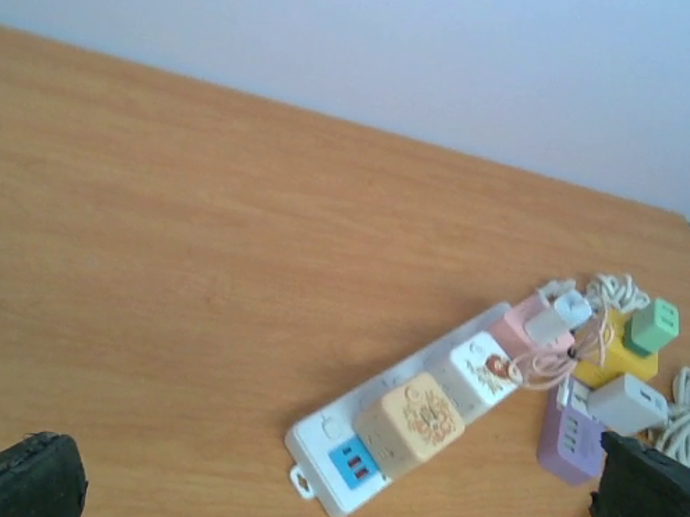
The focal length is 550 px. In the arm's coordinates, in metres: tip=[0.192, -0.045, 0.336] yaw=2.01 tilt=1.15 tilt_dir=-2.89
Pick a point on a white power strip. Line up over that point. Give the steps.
White power strip: at (325, 432)
Going straight down, the gripper lands: below the picture
Gap right in the picture ~ 0.113 m
Gap up in the picture ~ 0.134 m
Picture right, in the arm's axes = (cos(yaw), sin(yaw)) = (cos(2.01), sin(2.01)) = (-0.425, 0.905)
Picture up, in the arm's axes = (-sin(yaw), cos(yaw)) = (-0.905, -0.425)
Move = gap right * picture right + gap up * picture up = 0.113 * (-0.425, 0.905) + 0.134 * (-0.905, -0.425) = (-0.169, 0.045) m
Target = tip + move = (0.192, -0.045) + (-0.169, 0.045) = (0.023, 0.000) m
Length of the move = sqrt((-0.169)**2 + 0.045**2) = 0.175 m
Lined up before moving (within 0.02 m)? 0.175 >= 0.02, so no
